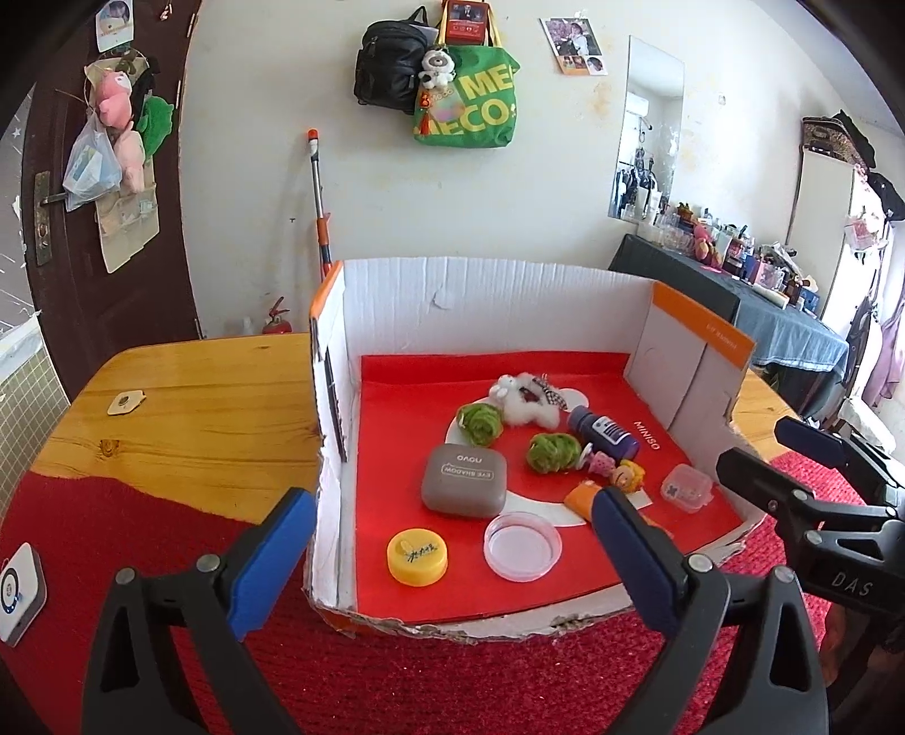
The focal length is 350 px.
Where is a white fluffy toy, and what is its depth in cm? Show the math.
Pixel: (520, 411)
Endpoints: (500, 377), (541, 426)
Size in the image = √((541 - 500)² + (426 - 377)²) = 64 px
Physical size ≈ 5.1 cm
Depth = focal length × physical size / size in the image = 350 × 5.1 / 64 = 27.9 cm
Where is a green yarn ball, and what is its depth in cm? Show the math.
Pixel: (479, 422)
Endpoints: (458, 425), (503, 425)
Size in the image = 503 - 458 = 45 px
Physical size ≈ 3.1 cm
Depth = focal length × physical size / size in the image = 350 × 3.1 / 45 = 24.1 cm
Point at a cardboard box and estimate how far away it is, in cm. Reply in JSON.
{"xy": [686, 368], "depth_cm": 24.8}
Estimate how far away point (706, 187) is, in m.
1.08
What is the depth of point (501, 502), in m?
0.19
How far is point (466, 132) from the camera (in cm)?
86.0
